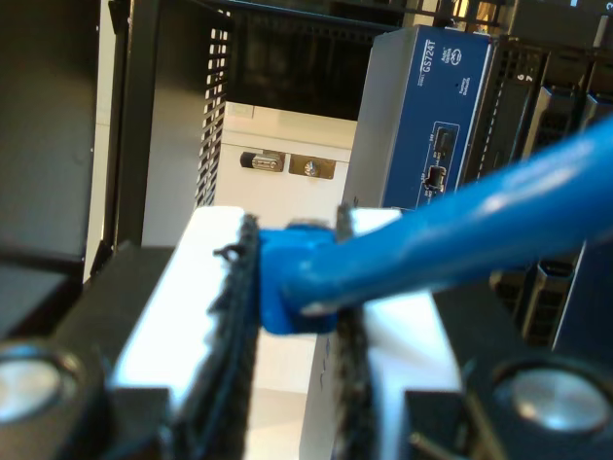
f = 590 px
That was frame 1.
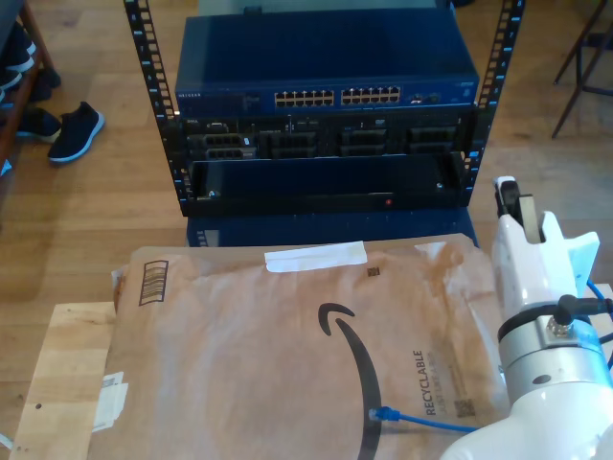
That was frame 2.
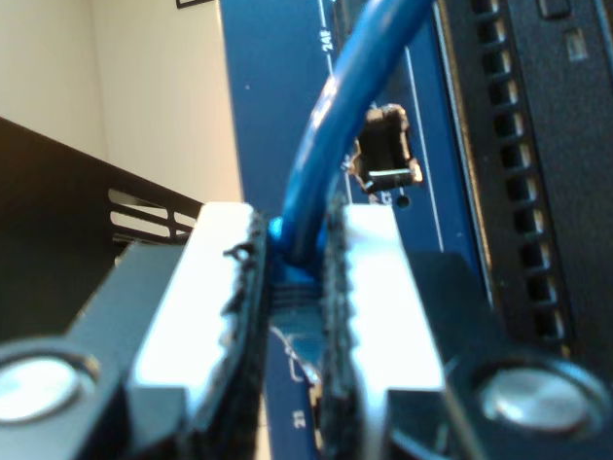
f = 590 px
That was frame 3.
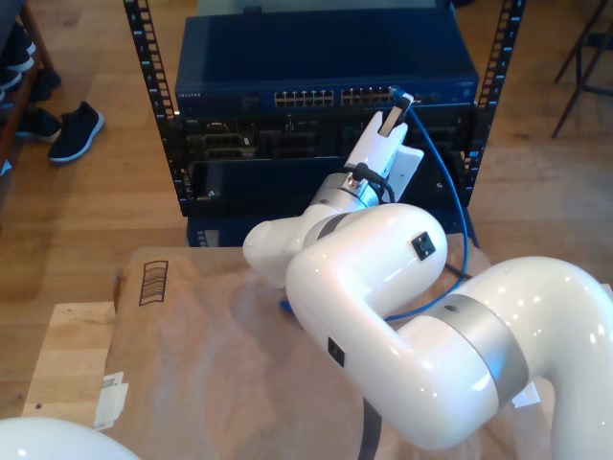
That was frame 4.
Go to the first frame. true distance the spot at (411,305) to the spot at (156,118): 33.5 cm
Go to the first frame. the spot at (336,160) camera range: 310.7 cm
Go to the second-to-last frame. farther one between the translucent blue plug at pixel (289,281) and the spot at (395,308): the translucent blue plug at pixel (289,281)
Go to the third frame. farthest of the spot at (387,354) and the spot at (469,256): the spot at (469,256)
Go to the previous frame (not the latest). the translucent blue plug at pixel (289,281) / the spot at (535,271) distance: 4.1 cm
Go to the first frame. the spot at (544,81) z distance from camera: 34.5 cm
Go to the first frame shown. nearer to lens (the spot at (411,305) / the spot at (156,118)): the spot at (411,305)
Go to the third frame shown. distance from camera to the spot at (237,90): 12.4 cm
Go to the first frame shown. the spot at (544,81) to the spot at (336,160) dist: 277.6 cm
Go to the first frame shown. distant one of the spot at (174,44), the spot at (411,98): the spot at (174,44)
